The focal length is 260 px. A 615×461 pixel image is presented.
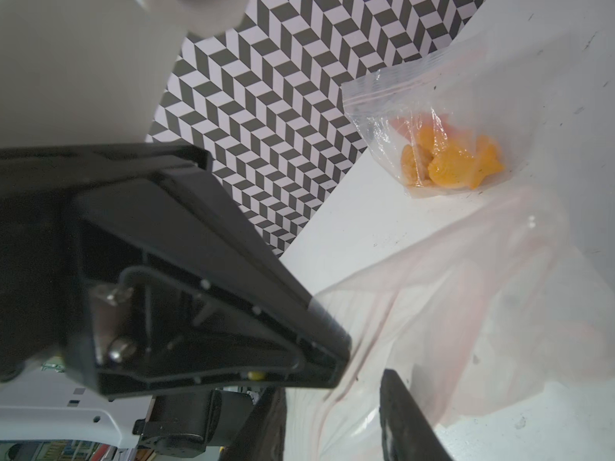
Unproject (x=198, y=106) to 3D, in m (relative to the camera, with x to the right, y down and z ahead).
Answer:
(-0.178, -0.189, 0.435)

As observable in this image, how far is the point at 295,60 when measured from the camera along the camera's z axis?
0.422 metres

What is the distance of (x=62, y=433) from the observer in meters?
0.253

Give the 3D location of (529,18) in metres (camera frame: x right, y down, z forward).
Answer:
(0.252, -0.226, 0.295)

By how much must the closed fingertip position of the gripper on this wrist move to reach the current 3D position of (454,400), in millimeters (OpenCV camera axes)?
(108, 70, 103)

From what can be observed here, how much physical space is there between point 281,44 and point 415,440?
1.548 ft

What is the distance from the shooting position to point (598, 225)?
6.75 inches

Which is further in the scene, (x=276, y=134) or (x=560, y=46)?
(x=276, y=134)

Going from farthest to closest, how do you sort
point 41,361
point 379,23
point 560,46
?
point 379,23 > point 560,46 > point 41,361

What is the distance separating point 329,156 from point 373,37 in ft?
0.631

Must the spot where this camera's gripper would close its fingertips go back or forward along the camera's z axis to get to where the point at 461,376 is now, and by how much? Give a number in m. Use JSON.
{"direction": "forward", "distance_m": 0.105}

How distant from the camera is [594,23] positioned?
23.5cm

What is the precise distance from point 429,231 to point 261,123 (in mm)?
336

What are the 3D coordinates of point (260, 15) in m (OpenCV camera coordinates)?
(-0.068, -0.291, 0.388)

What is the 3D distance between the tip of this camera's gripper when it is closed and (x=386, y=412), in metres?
0.022

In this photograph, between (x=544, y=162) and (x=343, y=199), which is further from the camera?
(x=343, y=199)

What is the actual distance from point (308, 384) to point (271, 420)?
19 millimetres

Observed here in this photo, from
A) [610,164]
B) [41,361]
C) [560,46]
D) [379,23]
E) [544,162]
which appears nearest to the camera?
[41,361]

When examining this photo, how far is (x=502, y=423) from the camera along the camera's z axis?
0.170 metres

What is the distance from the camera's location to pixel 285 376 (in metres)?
0.085

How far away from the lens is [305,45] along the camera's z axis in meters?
0.415

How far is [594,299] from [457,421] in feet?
0.399

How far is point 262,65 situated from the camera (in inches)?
16.42

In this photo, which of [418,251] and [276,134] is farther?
[276,134]

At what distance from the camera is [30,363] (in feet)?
0.241

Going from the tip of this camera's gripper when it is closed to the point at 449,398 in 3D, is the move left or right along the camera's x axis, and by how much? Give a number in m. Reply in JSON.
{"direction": "right", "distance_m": 0.105}
